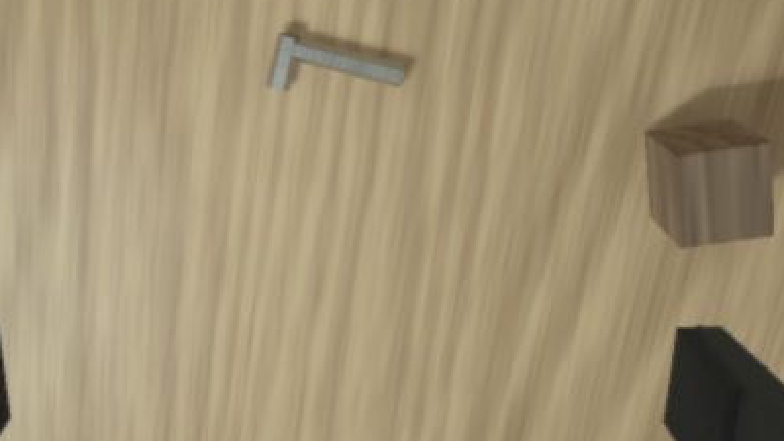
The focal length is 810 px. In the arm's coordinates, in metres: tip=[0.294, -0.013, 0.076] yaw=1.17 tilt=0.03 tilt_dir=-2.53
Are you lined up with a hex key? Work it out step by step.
Hex key: at (327, 60)
Where the gripper would land: (352, 104)
Offset right in the image ≈ -0.007 m
Offset up in the image ≈ 0.017 m
Image right, in the arm's axes = (cos(yaw), sin(yaw)) = (cos(1.17), sin(1.17)) = (0.390, 0.921)
Image up, in the arm's axes = (-sin(yaw), cos(yaw)) = (-0.921, 0.390)
Move = offset right × image right + offset up × image up = -0.007 × (0.390, 0.921) + 0.017 × (-0.921, 0.390) = (-0.018, 0.000) m
New position = tip + move = (0.294, -0.013) + (-0.018, 0.000) = (0.276, -0.013) m
Distance to move = √((-0.018)² + 0.000²) = 0.018 m
Lined up (within 0.02 m)? 0.018 < 0.02, so yes
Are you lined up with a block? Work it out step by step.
Block: at (711, 182)
Where the gripper would land: (352, 104)
Offset right in the image ≈ 0.107 m
Offset up in the image ≈ -0.015 m
Image right, in the arm's axes = (cos(yaw), sin(yaw)) = (cos(1.17), sin(1.17)) = (0.390, 0.921)
Image up, in the arm's axes = (-sin(yaw), cos(yaw)) = (-0.921, 0.390)
Move = offset right × image right + offset up × image up = 0.107 × (0.390, 0.921) + (-0.015) × (-0.921, 0.390) = (0.056, 0.093) m
New position = tip + move = (0.294, -0.013) + (0.056, 0.093) = (0.350, 0.080) m
Distance to move = √(0.056² + 0.093²) = 0.109 m
Lined up (within 0.02 m)? 0.109 ≥ 0.02, so no
